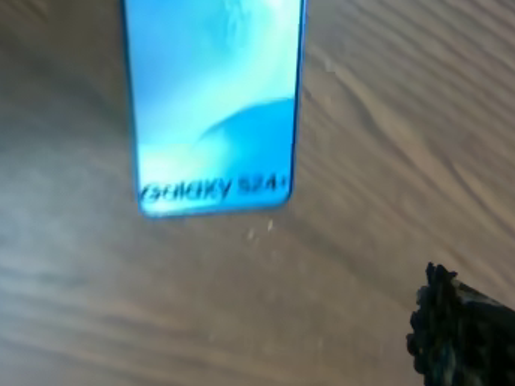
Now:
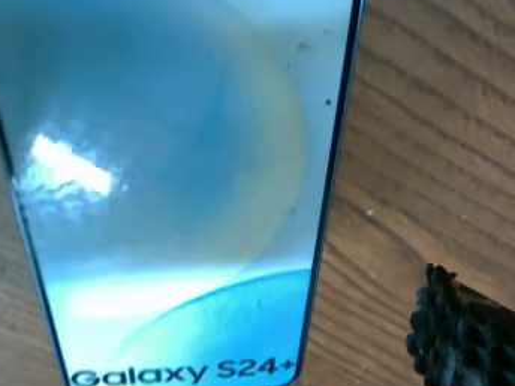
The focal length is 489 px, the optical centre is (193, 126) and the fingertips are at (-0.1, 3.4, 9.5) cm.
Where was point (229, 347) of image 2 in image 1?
[246, 162]
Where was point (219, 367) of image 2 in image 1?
[239, 183]
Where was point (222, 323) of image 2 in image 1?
[241, 141]
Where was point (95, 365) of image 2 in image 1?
[159, 179]
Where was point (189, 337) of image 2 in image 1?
[221, 152]
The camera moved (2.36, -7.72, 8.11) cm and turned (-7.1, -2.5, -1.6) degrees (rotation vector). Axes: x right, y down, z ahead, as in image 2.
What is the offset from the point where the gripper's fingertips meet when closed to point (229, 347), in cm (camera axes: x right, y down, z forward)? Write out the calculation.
In image 1: (246, 162)
Lens distortion: small
Without the rotation = (246, 162) rotated by (7.1, 2.5, 1.6) degrees = (267, 103)
Shift in y = 103 - 347 = -244 px
Pixels from centre = 103 - 126 = -23 px
Depth = (focal length * move down - pixels from centre * move ahead) / shift = (489 * (-7.72) - (-23) * 8.11) / (-244) = (-3775.08 - (-186.53)) / (-244) = -3588.55 / (-244) = 14.7 cm
Right of the camera = (x - centre x) * depth / focal length = (229 - 193) * 14.7 / 489 = 1.1 cm
Down from the camera = (y - centre y) * depth / focal length = (347 - 126) * 14.7 / 489 = 6.6 cm
Offset = (right, down, depth) - fingertips = (1.1, 6.6, 14.7) - (-0.1, 3.4, 9.5) = (1.2, 3.2, 5.2) cm
Between the fingers? no
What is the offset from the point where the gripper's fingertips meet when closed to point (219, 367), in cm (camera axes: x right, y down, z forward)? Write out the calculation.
In image 1: (239, 183)
Lens distortion: small
Without the rotation = (239, 183) rotated by (7.1, 2.5, 1.6) degrees = (259, 124)
Shift in y = 124 - 367 = -243 px
Pixels from centre = 124 - 126 = -2 px
Depth = (focal length * move down - pixels from centre * move ahead) / shift = (489 * (-7.72) - (-2) * 8.11) / (-243) = (-3775.08 - (-16.22)) / (-243) = -3758.86 / (-243) = 15.5 cm
Right of the camera = (x - centre x) * depth / focal length = (219 - 193) * 15.5 / 489 = 0.8 cm
Down from the camera = (y - centre y) * depth / focal length = (367 - 126) * 15.5 / 489 = 7.6 cm
Offset = (right, down, depth) - fingertips = (0.8, 7.6, 15.5) - (-0.1, 3.4, 9.5) = (0.9, 4.2, 6.0) cm
Between the fingers? no
